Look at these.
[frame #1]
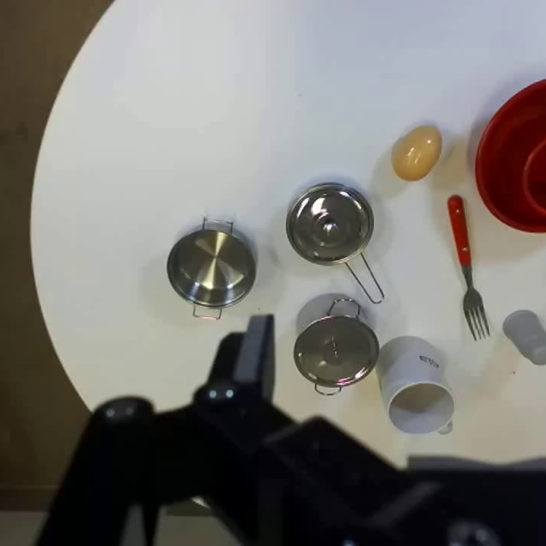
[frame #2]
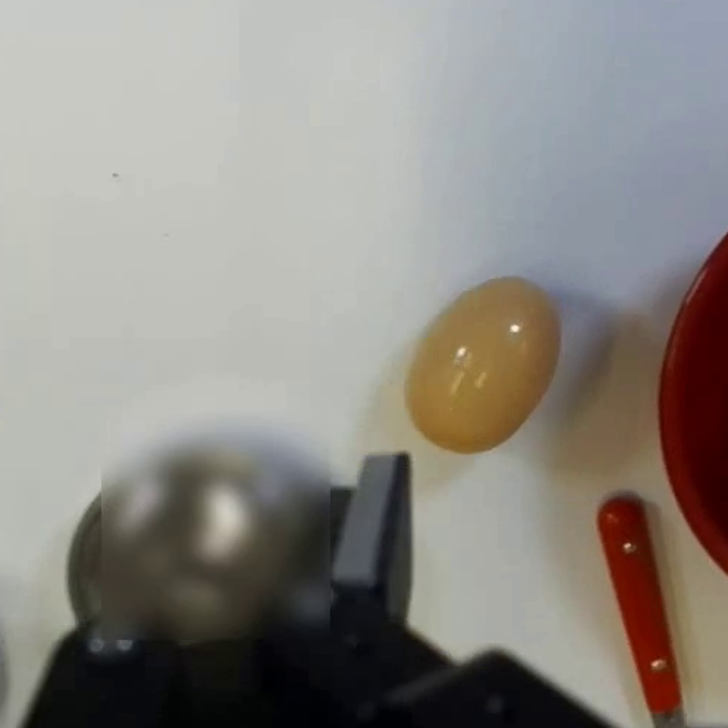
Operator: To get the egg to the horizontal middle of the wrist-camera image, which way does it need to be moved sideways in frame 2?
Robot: left
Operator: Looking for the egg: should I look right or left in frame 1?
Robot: right
